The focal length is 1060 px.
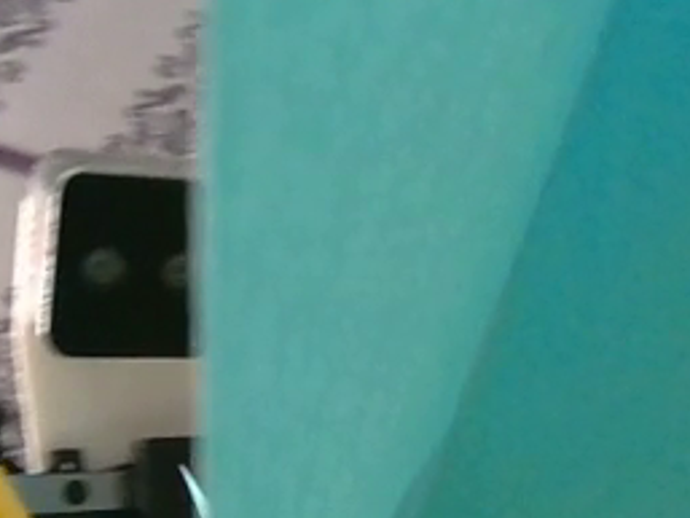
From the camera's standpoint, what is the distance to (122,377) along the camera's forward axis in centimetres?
23.2

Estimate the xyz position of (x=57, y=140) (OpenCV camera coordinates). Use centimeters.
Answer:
(-18.3, -7.4, 67.7)

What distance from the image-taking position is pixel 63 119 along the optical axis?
2.222 ft

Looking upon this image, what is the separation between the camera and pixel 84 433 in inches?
9.16

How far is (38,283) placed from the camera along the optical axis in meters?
0.223

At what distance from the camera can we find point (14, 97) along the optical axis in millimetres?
670

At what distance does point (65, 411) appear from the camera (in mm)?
230

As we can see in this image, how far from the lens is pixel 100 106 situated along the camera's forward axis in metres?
0.680

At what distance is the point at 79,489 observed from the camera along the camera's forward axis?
227 mm

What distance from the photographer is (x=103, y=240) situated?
226mm
